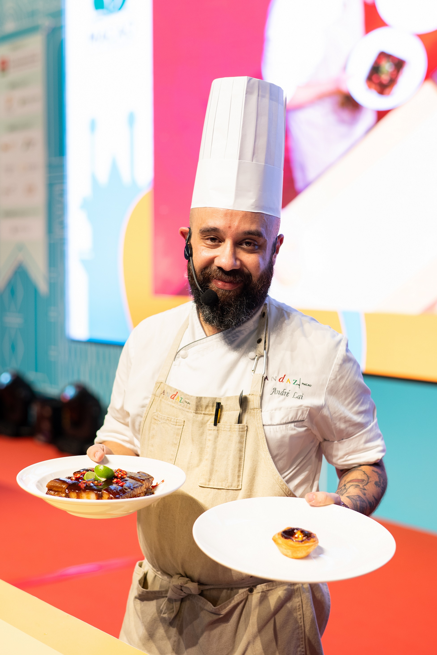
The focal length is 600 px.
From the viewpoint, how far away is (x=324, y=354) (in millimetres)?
1354

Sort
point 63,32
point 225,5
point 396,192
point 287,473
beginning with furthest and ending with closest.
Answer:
point 63,32 → point 225,5 → point 396,192 → point 287,473

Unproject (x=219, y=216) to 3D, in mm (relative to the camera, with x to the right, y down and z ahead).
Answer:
(1, -252, 1356)

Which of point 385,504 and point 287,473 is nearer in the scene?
point 287,473

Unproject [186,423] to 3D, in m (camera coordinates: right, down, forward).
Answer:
(-0.07, 0.22, 1.36)

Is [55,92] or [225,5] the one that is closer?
[225,5]

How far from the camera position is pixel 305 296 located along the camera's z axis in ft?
10.5

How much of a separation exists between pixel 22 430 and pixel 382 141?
348cm

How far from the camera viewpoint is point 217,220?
1.34 metres

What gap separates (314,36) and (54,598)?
290cm

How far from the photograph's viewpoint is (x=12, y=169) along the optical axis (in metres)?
4.97

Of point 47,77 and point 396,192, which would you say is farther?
point 47,77

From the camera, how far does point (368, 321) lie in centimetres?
298

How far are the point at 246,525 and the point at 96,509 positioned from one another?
0.27 meters

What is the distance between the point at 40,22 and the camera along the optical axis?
180 inches

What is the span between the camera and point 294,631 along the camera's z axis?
4.30 feet

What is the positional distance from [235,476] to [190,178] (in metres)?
2.61

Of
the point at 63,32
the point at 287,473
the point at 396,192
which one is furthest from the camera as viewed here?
the point at 63,32

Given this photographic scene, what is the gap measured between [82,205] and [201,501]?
345cm

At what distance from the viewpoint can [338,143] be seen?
9.78ft

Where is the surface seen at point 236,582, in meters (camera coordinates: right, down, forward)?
(0.04, 0.55, 1.29)

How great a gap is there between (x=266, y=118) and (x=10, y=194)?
13.4 ft

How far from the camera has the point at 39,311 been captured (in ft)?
15.9
